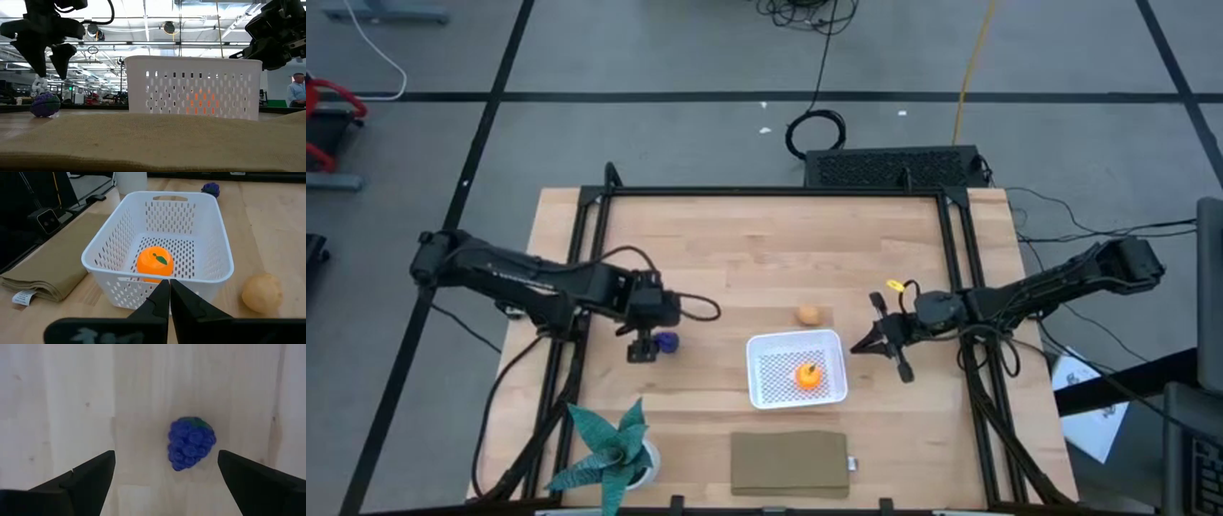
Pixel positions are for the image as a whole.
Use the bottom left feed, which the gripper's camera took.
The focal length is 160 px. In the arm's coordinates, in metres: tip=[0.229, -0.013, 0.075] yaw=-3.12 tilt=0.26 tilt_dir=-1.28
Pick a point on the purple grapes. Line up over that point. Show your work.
Purple grapes: pixel (191, 441)
Going straight down, the gripper lands at: (167, 443)
Error right in the picture ~ 0.024 m
Error up in the picture ~ 0.003 m
Picture right, in the arm's axes = (cos(yaw), sin(yaw)) = (cos(-3.12), sin(-3.12)) = (-1.000, -0.022)
Picture up, in the arm's axes = (-sin(yaw), cos(yaw)) = (0.022, -1.000)
Move = error right * picture right + error up * picture up = 0.024 * (-1.000, -0.022) + 0.003 * (0.022, -1.000) = (-0.024, -0.004) m
New position = tip + move = (0.229, -0.013) + (-0.024, -0.004) = (0.205, -0.017) m
Distance to move = sqrt((-0.024)**2 + (-0.004)**2) = 0.024 m
Lined up before moving (within 0.02 m)? 0.024 >= 0.02, so no
